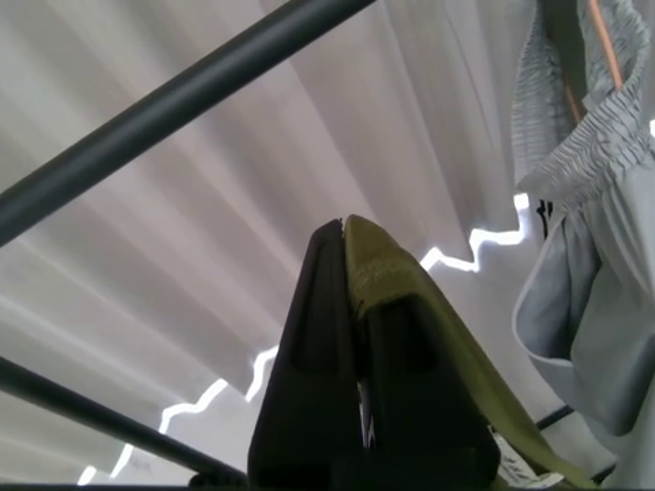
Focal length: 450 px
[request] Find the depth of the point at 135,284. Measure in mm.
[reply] 1062 mm
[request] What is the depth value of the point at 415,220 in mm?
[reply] 1284 mm
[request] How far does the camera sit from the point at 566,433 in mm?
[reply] 1022 mm
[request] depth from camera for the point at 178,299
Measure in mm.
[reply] 1161 mm
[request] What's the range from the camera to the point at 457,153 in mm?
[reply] 1169 mm
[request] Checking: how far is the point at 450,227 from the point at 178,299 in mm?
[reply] 805 mm
